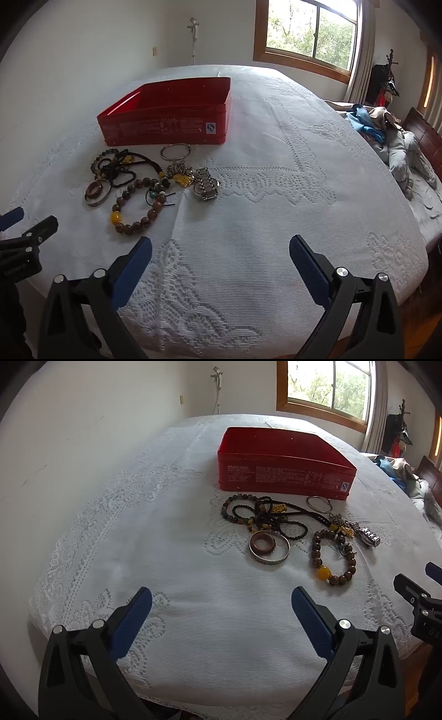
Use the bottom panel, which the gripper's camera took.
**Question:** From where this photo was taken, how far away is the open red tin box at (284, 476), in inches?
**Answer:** around 9.6 inches

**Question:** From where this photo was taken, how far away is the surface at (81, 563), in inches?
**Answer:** around 7.8 inches

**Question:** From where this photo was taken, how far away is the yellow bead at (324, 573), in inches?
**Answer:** around 6.2 inches

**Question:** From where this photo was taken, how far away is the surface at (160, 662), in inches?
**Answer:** around 4.7 inches

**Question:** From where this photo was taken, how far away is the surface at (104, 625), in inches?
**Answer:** around 2.4 inches

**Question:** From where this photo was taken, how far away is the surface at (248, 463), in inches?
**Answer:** around 9.3 inches

